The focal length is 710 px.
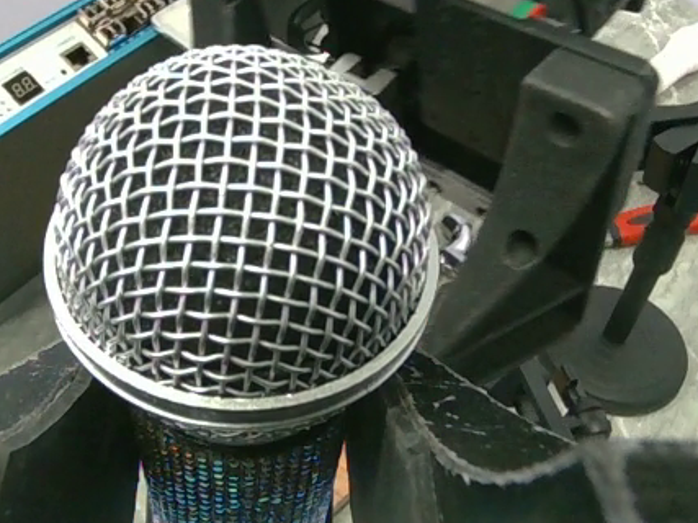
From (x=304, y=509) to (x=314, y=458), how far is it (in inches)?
0.70

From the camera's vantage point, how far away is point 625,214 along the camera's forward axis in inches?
25.43

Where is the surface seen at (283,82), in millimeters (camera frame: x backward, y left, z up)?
(-86, 8, 22)

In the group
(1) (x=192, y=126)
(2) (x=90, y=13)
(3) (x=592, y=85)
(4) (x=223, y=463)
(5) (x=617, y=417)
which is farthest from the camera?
(5) (x=617, y=417)

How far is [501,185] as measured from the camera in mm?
168

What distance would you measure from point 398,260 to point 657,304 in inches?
22.35

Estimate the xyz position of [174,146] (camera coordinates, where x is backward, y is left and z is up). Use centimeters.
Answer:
(-8.1, 2.1, 1.3)

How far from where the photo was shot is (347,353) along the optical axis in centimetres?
8.9

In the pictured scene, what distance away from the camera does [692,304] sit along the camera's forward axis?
601mm

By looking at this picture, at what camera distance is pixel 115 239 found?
81mm

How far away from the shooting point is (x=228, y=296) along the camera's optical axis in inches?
3.14

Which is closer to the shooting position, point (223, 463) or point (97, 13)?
point (223, 463)

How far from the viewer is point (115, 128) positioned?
84 millimetres

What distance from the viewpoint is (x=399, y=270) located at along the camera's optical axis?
9.0 cm

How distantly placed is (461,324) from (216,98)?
0.115m

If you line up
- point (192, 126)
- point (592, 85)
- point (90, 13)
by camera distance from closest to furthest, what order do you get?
point (192, 126), point (592, 85), point (90, 13)

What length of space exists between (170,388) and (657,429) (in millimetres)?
519

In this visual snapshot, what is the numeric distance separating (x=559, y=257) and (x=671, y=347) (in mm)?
428

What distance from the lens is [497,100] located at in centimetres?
17.9

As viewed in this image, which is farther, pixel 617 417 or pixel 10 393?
pixel 617 417

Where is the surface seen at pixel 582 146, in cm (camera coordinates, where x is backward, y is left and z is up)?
(-14.9, -4.8, 2.4)

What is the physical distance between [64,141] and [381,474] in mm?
376

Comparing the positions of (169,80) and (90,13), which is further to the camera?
(90,13)
